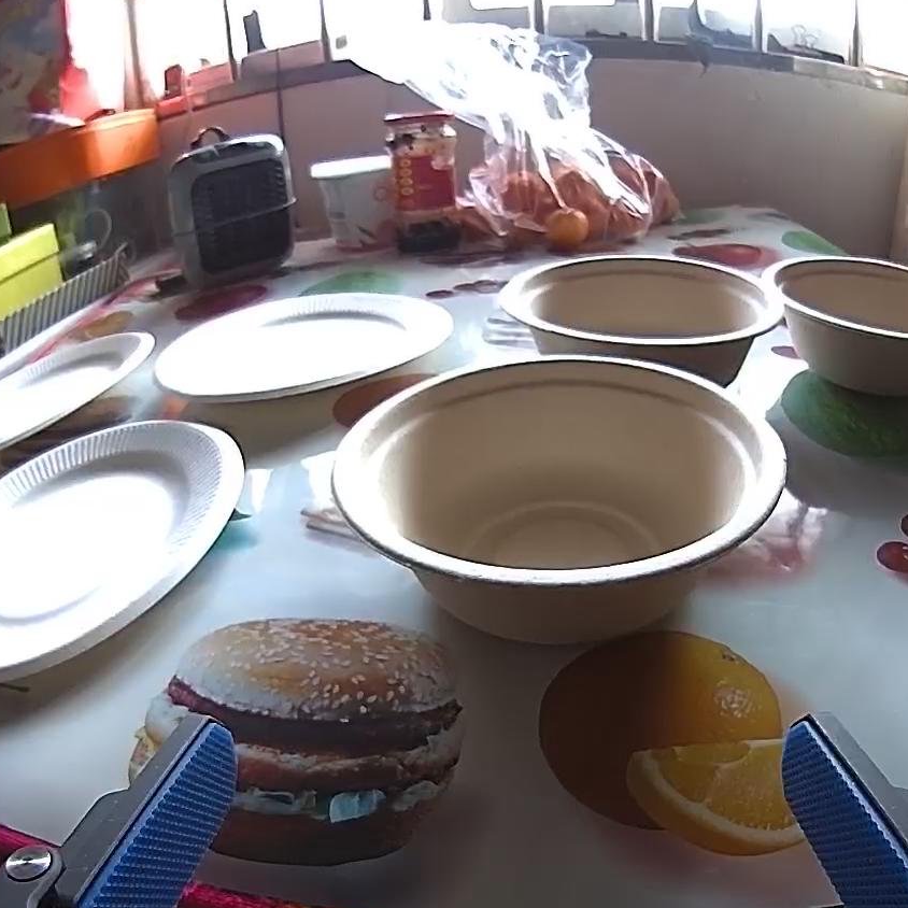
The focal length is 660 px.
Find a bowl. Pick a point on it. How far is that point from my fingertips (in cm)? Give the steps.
Where the fingertips would meet: at (510, 711), depth ≈ 12.9 cm
Bowl: at (557, 499), depth ≈ 24.2 cm
Forward = object depth − fingertip depth = 24.2 − 12.9 = 11.3 cm
Right of the fingertips ≈ 1.8 cm
Down from the fingertips ≈ -4.7 cm
Distance = √(forward² + right² + down²) = √(11.3² + 1.8² + (-4.7)²) = 12.4 cm
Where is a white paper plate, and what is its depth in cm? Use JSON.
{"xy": [330, 339], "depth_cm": 39.3}
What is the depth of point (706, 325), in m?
0.320
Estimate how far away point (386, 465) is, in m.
0.207
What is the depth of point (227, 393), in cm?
29.7
